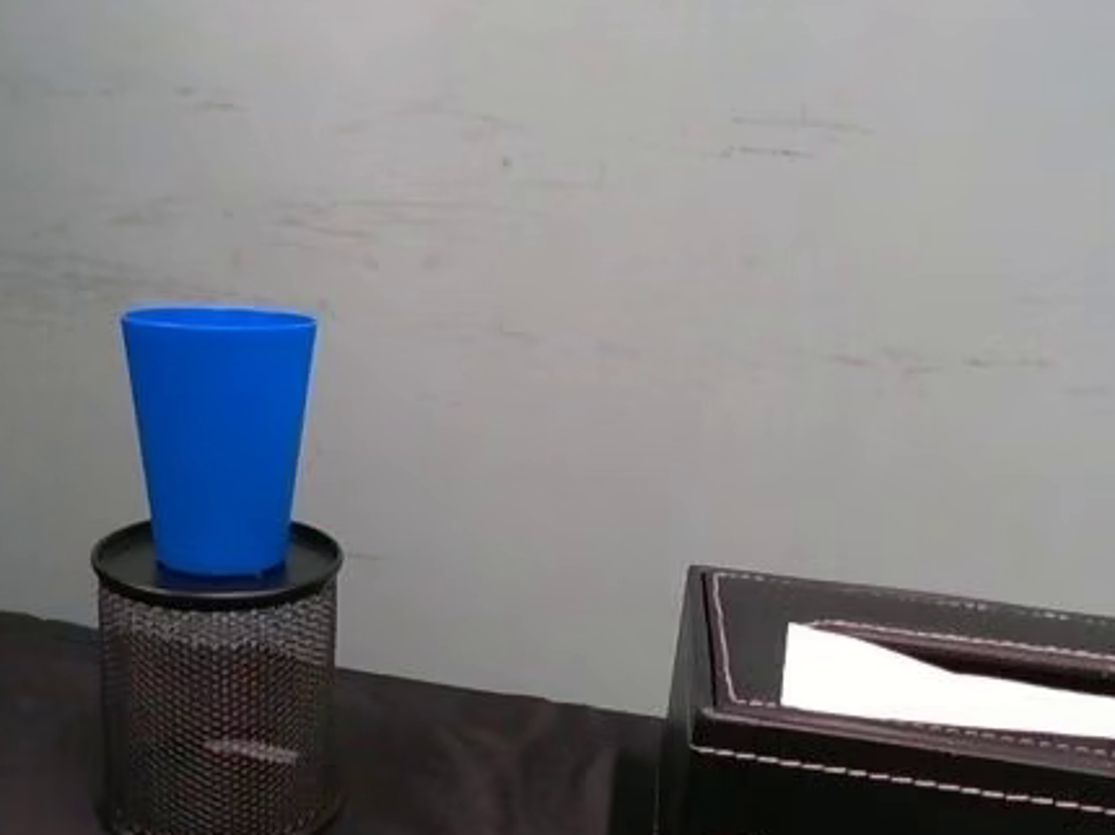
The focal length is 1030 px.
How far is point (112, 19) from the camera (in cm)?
71.2
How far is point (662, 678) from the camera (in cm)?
77.4
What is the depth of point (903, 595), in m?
0.348
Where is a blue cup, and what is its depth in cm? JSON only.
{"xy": [221, 377], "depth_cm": 30.2}
